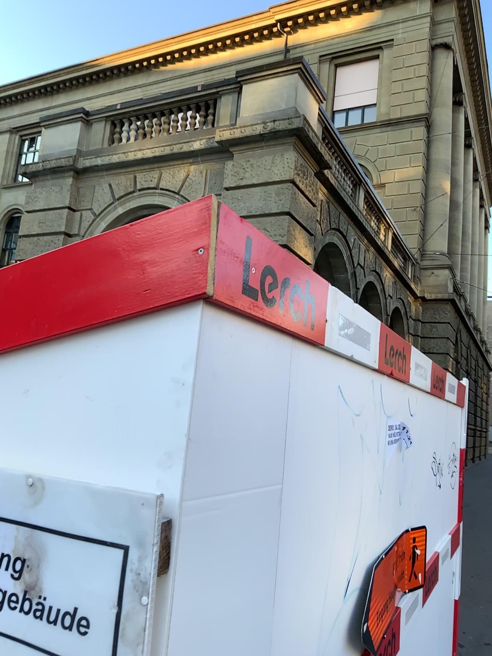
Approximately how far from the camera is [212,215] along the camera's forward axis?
0.81 m

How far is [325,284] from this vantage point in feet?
4.12

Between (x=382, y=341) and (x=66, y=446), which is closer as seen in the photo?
(x=66, y=446)

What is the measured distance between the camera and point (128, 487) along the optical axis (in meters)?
0.75

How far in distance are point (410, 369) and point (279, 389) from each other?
1249 mm

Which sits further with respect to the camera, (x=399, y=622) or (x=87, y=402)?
(x=399, y=622)

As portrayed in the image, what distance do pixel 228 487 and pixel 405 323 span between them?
1209mm

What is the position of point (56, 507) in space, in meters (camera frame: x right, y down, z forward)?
(-0.27, 0.27, 0.78)

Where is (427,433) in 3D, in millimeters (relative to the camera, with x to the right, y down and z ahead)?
(840, 515, 2504)

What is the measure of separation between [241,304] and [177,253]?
141mm

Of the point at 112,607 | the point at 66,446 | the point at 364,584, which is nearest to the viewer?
the point at 112,607

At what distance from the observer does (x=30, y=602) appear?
78 centimetres

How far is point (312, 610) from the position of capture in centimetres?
123

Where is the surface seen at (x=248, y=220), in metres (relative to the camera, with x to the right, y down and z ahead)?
(0.01, -0.29, 1.59)

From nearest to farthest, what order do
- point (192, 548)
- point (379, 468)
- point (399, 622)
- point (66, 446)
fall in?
point (192, 548) < point (66, 446) < point (379, 468) < point (399, 622)

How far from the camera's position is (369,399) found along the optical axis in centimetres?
165

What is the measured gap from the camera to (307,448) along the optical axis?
3.90ft

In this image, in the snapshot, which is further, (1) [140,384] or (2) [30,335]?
(2) [30,335]

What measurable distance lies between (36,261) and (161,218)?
0.24 meters

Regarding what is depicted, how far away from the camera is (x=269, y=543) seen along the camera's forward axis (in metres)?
1.01

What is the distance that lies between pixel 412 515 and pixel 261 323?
1711mm

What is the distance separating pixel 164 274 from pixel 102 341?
156 mm

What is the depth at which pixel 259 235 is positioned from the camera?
36.3 inches
